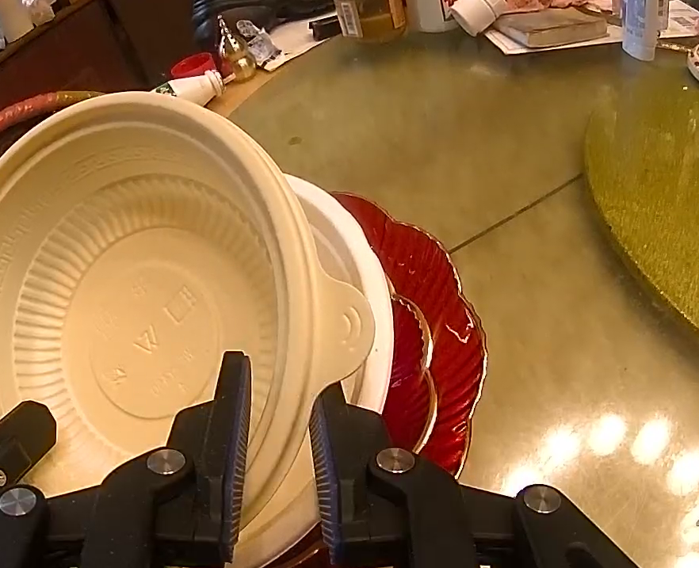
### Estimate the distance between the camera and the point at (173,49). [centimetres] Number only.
130

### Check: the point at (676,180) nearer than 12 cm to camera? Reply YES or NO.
NO

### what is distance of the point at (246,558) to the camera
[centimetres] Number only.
11

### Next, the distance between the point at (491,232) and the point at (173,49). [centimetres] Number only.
135

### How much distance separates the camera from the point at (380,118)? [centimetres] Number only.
42

